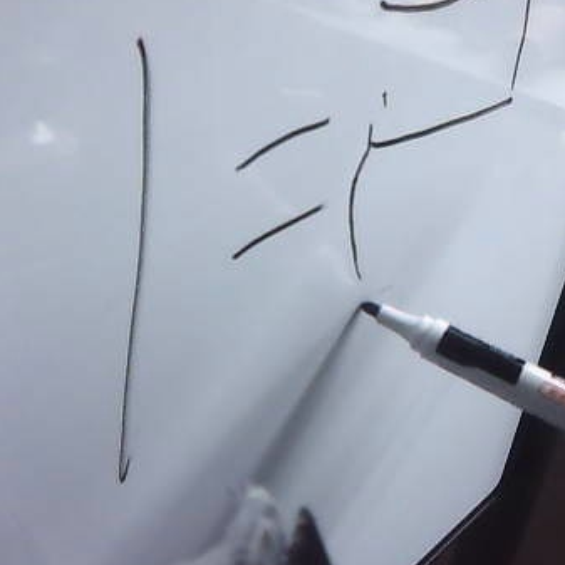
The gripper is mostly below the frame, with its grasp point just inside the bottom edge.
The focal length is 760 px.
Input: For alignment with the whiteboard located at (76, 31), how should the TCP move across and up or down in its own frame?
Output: Move 4.4 centimeters left and 4.3 centimeters up.
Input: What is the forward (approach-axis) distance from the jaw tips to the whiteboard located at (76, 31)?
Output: Something like 7.9 centimeters.
